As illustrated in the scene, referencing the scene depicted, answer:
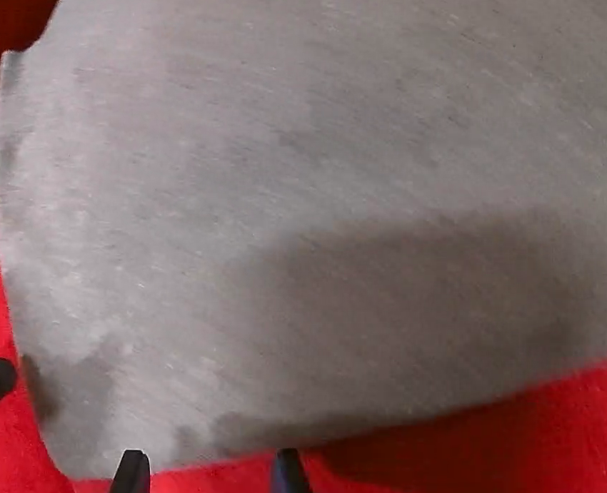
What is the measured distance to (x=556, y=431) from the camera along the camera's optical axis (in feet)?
0.321

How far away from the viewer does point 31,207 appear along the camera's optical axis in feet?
0.647

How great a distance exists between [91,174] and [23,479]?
1.013 ft

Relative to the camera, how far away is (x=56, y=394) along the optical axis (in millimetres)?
188

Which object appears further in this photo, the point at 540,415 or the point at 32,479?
the point at 32,479

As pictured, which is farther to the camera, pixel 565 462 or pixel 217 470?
pixel 217 470

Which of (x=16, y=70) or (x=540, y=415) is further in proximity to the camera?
(x=16, y=70)

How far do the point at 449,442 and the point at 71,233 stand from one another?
6.70 inches

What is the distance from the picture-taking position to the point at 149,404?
0.159 meters

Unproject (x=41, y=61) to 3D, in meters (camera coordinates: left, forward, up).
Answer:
(0.151, 0.223, 0.127)

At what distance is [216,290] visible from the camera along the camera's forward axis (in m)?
0.143

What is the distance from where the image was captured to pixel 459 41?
0.355 ft

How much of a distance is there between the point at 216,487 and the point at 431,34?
18.4 cm

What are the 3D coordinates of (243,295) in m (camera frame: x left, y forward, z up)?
(0.019, 0.139, -0.015)

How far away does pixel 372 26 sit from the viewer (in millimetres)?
119

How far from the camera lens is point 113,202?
16.3cm

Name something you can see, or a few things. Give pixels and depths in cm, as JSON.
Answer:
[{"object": "red cover", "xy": [540, 473], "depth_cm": 9.9}]

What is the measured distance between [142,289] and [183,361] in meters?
0.032
